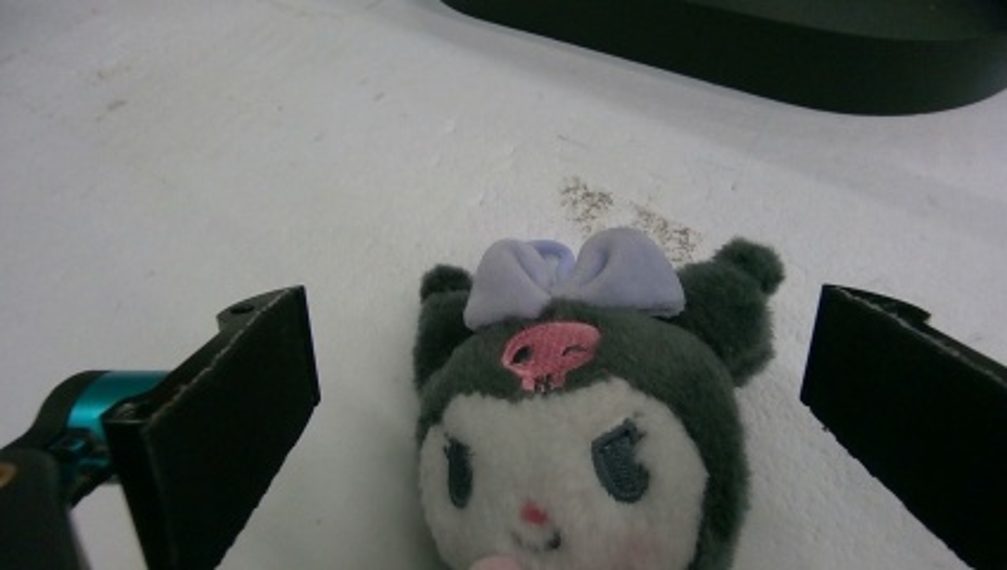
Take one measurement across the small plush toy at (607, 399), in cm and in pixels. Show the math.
Physical span ≈ 5.9 cm
Endpoints: (421, 399), (735, 399)
Span in the image = 735 − 421 = 314 px
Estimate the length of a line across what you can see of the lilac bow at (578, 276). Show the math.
Physical span ≈ 4.3 cm
Endpoints: (473, 284), (672, 269)
Span in the image = √((672 − 473)² + (284 − 269)²) = 200 px
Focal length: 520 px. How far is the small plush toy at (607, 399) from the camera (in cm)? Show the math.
Depth = focal length × physical span / span in the image = 520 × 5.9 / 314 = 9.8 cm
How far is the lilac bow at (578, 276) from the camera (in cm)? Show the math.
Depth = focal length × physical span / span in the image = 520 × 4.3 / 200 = 11.2 cm
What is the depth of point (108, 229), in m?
0.194
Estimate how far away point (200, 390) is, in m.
0.061
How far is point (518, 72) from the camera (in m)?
0.226
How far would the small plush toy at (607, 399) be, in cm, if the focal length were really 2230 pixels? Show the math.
Depth = focal length × physical span / span in the image = 2230 × 5.9 / 314 = 41.9 cm
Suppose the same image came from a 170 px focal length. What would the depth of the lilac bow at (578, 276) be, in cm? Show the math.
Depth = focal length × physical span / span in the image = 170 × 4.3 / 200 = 3.7 cm
